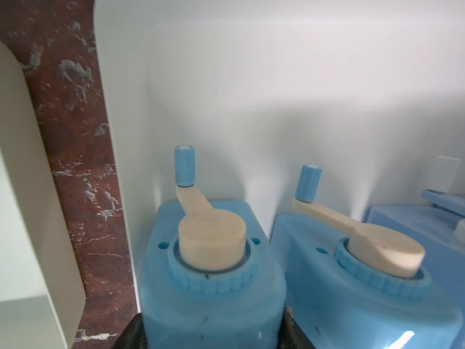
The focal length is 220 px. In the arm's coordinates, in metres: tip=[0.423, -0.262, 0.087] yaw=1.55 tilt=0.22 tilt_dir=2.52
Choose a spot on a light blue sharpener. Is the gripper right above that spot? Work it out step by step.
Light blue sharpener: at (212, 315)
Spot straight below the gripper: (199, 245)
Offset right in the picture ≈ -0.002 m
Offset up in the picture ≈ 0.024 m, after correcting for the viewing angle (in raw pixels, the point is below the landing spot)
Picture right, in the arm's axes = (cos(yaw), sin(yaw)) = (cos(1.55), sin(1.55)) = (0.021, 1.000)
Picture up, in the arm's axes = (-sin(yaw), cos(yaw)) = (-1.000, 0.021)
Move = offset right × picture right + offset up × picture up = -0.002 × (0.021, 1.000) + 0.024 × (-1.000, 0.021) = (-0.024, -0.001) m
New position = tip + move = (0.423, -0.262) + (-0.024, -0.001) = (0.399, -0.263) m
Length of the move = √((-0.024)² + (-0.001)²) = 0.024 m
Lined up (within 0.02 m)? 0.024 ≥ 0.02, so no
